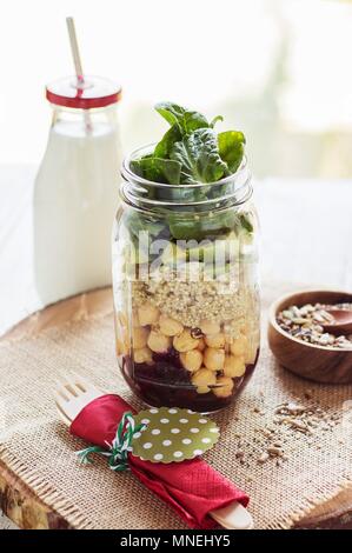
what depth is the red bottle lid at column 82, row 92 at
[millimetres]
809 mm
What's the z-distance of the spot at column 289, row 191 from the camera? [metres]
1.045 m
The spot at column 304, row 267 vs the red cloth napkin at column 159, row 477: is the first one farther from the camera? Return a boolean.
true
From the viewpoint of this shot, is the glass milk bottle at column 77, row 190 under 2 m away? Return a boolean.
true
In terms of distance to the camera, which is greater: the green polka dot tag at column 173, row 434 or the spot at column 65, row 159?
the spot at column 65, row 159
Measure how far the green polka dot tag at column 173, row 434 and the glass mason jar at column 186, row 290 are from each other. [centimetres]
7.9 cm
